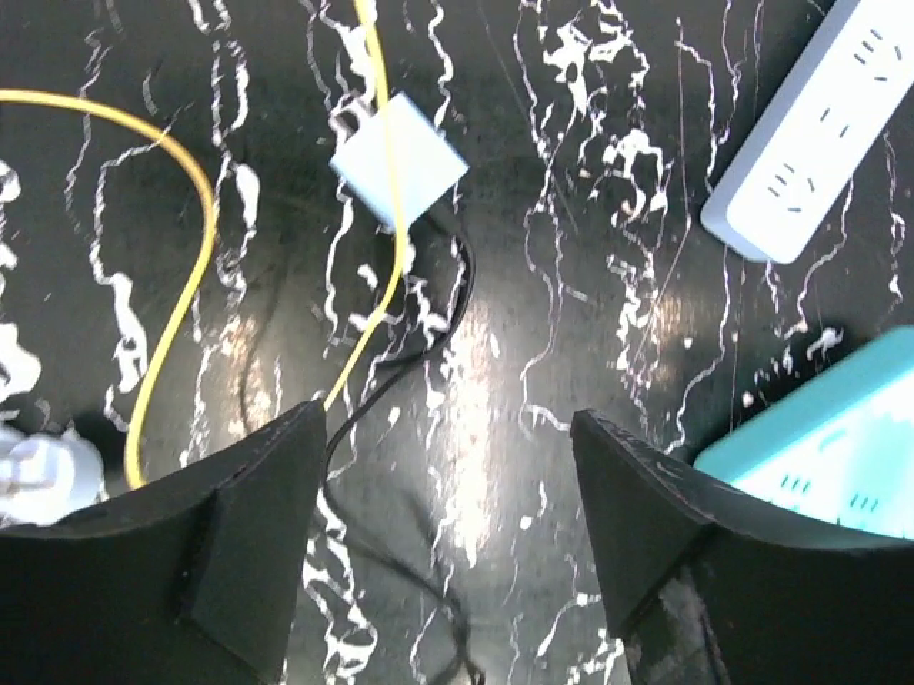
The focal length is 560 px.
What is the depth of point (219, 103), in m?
0.241
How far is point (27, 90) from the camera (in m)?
0.230
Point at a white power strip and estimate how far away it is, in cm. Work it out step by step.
Position in the image: (851, 77)
Opposite edges: (775, 94), (865, 152)
Apparent size = sqrt((865 - 775)^2 + (152 - 94)^2) = 107 px
Physical size: about 4.9 cm
Distance from the camera = focal length * physical size / apparent size = 560 * 4.9 / 107 = 25.6 cm
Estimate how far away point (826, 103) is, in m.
0.251
